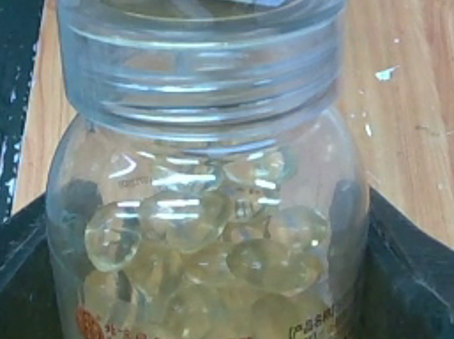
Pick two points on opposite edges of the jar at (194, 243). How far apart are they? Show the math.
Actual size ≈ 4.5 cm
Edges: (50, 243), (363, 243)
Size in pixels = 363 − 50 = 313 px
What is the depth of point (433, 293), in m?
0.083
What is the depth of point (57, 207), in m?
0.096
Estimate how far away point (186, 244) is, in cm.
8.4
